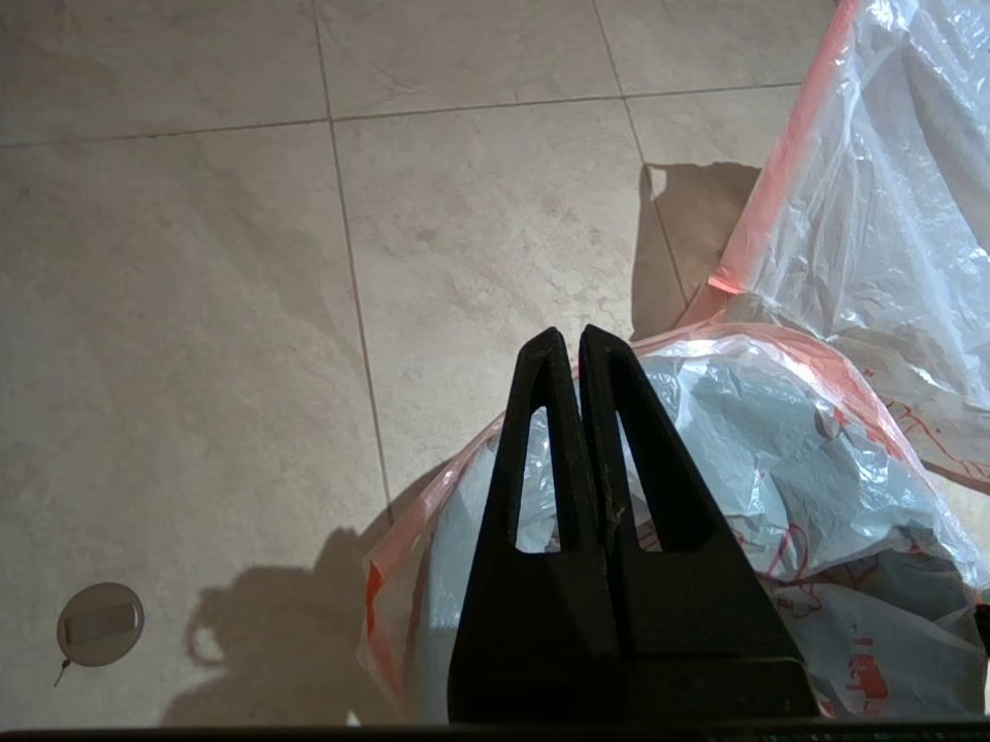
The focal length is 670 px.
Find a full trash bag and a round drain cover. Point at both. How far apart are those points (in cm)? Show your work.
Full trash bag: pixel (934, 237), depth ≈ 44.4 cm
Round drain cover: pixel (100, 624), depth ≈ 50.5 cm
Difference in the image plane ≈ 65.8 cm
Depth difference = 50.5 − 44.4 = 6.1 cm
Straight-line distance = √(difference in the image plane² + depth difference²) = √(65.8² + 6.1²) = 66.1 cm
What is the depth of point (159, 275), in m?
0.601
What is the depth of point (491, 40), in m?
0.748
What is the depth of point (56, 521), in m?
0.525
